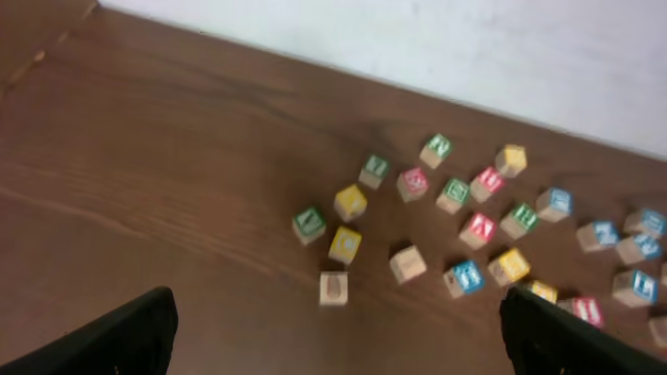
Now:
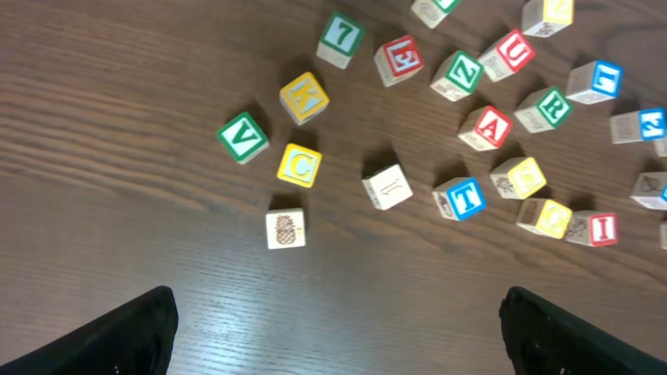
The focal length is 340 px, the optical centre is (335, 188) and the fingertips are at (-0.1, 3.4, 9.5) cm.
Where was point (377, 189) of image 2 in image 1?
[401, 263]
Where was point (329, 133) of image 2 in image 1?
[365, 229]
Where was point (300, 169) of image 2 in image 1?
[346, 245]
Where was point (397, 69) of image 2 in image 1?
[412, 188]
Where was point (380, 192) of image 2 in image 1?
[403, 266]
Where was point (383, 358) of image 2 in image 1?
out of view
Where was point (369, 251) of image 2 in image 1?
[395, 319]
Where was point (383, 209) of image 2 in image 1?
[405, 283]
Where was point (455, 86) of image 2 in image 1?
[452, 201]
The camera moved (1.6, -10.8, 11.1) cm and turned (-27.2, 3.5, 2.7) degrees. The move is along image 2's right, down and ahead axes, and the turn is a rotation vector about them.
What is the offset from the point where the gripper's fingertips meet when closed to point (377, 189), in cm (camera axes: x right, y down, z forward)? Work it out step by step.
Match in image 1: (401, 263)
Lens distortion: small
With the camera's turn undone = (401, 263) rotated by (27.2, -3.5, -2.7) degrees = (380, 96)
Parallax in y = 96 - 189 = -93 px
Pixels from centre = 96 - 188 = -92 px
Depth = (focal length · move down - pixels from centre · move ahead) / parallax = (340 · (-10.8) - (-92) · 11.1) / (-93) = (-3672 - (-1021.2)) / (-93) = -2650.8 / (-93) = 28.5 cm
Right of the camera = (x - centre x) · depth / focal length = (377 - 335) · 28.5 / 340 = 3.5 cm
Down from the camera = (y - centre y) · depth / focal length = (189 - 188) · 28.5 / 340 = 0.1 cm
Offset = (right, down, depth) - fingertips = (3.5, 0.1, 28.5) - (-0.1, 3.4, 9.5) = (3.6, -3.3, 19.0) cm
Between the fingers? no
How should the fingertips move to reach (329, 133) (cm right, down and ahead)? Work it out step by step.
Match in image 1: (365, 229)
Lens distortion: small
With the camera's turn undone = (365, 229) rotated by (27.2, -3.5, -2.7) degrees = (343, 61)
Parallax in y = 61 - 133 = -72 px
Pixels from centre = 61 - 188 = -127 px
Depth = (focal length · move down - pixels from centre · move ahead) / parallax = (340 · (-10.8) - (-127) · 11.1) / (-72) = (-3672 - (-1409.7)) / (-72) = -2262.3 / (-72) = 31.4 cm
Right of the camera = (x - centre x) · depth / focal length = (329 - 335) · 31.4 / 340 = -0.6 cm
Down from the camera = (y - centre y) · depth / focal length = (133 - 188) · 31.4 / 340 = -5.1 cm
Offset = (right, down, depth) - fingertips = (-0.6, -5.1, 31.4) - (-0.1, 3.4, 9.5) = (-0.5, -8.5, 21.9) cm
Between the fingers? no
